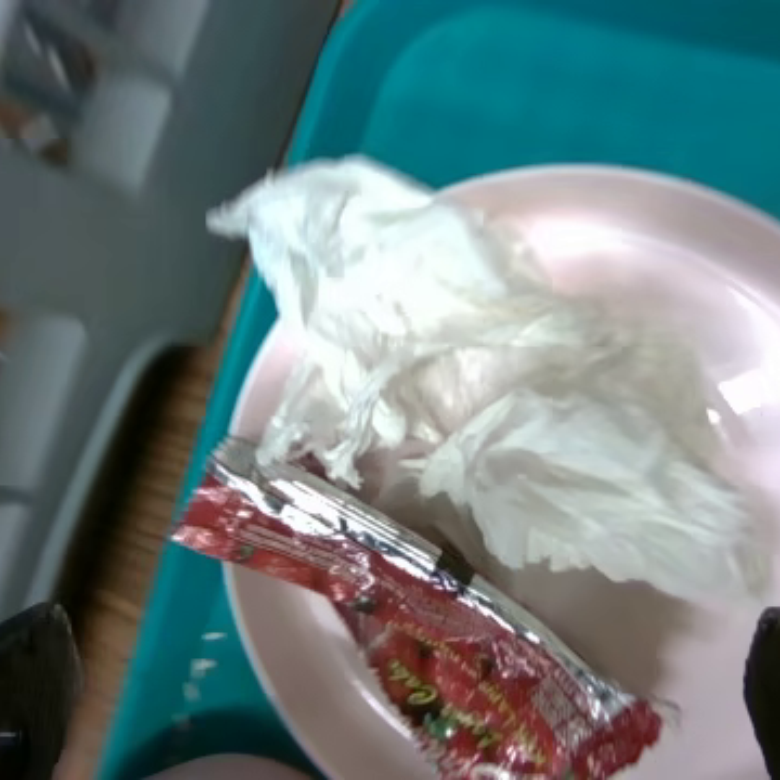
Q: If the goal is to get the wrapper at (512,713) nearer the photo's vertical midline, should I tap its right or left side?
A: Right.
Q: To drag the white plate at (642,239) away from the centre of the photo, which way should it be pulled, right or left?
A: Right.
